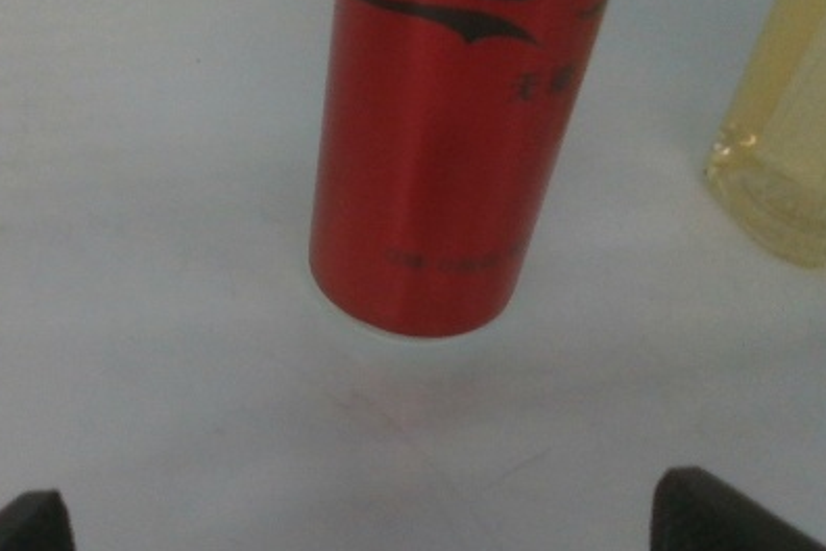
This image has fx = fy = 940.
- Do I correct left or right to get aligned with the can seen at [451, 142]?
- From what I can see, right.
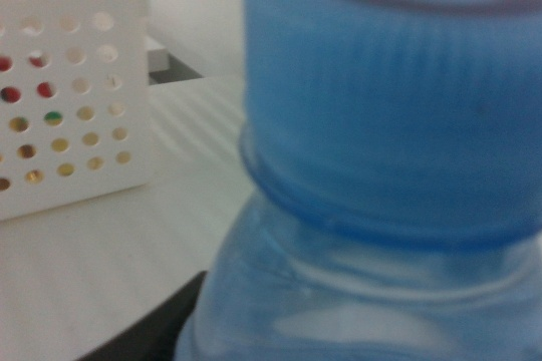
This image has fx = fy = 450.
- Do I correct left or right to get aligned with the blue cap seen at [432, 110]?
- From what I can see, right.
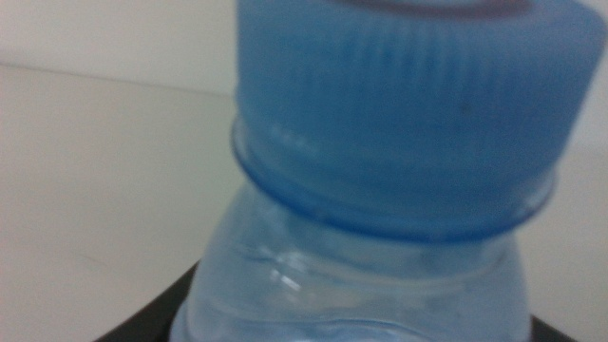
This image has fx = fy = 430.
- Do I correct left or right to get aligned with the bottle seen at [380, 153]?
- From what I can see, right.
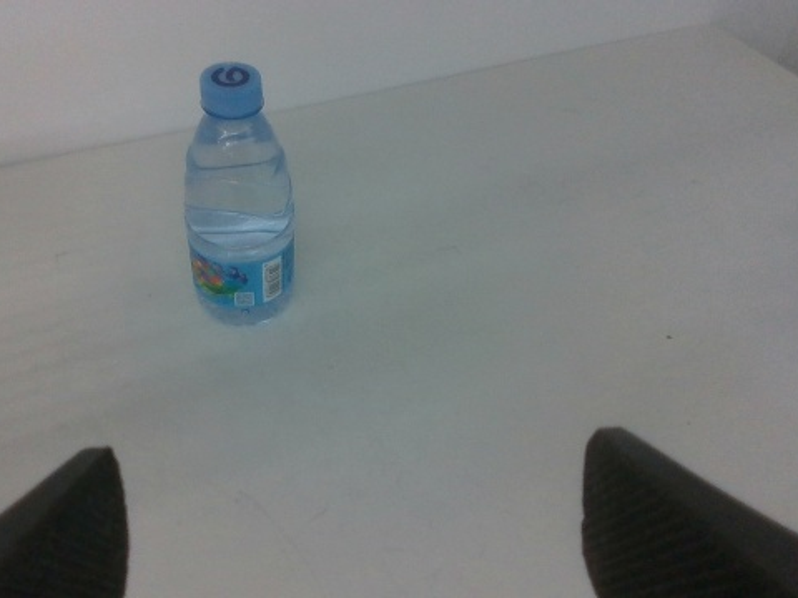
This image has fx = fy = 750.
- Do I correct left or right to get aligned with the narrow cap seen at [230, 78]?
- From what I can see, left.
